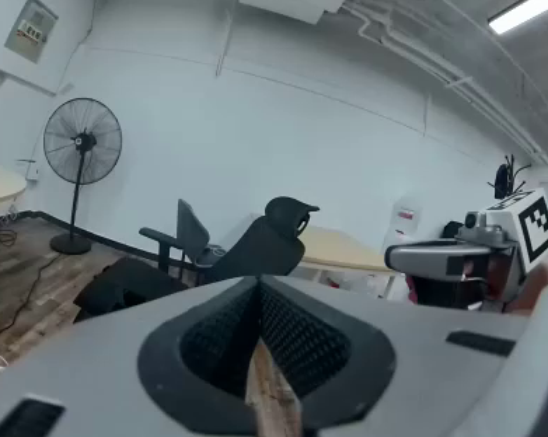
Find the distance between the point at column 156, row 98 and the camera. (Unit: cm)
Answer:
The point at column 156, row 98 sits about 170.4 centimetres away.
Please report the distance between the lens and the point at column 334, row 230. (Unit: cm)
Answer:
Maybe 231.4 centimetres.
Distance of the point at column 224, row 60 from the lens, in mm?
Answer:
Approximately 1724 millimetres.
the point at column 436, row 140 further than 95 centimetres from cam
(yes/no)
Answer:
Yes
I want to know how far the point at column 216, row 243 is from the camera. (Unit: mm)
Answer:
Estimated at 2140 millimetres.
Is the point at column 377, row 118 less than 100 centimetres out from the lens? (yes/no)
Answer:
No
